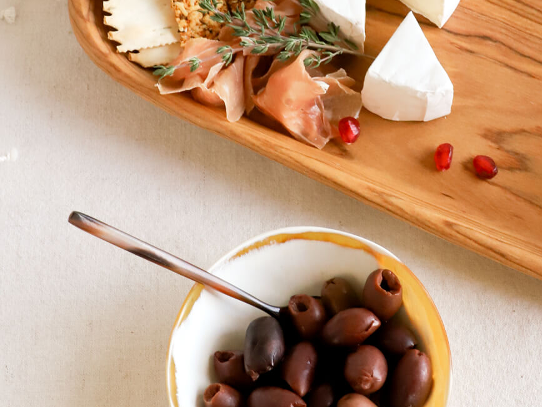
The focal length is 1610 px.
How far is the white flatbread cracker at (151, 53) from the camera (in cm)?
81.5
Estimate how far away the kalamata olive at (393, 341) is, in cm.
72.0
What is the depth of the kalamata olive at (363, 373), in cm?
70.7
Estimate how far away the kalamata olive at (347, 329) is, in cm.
71.4
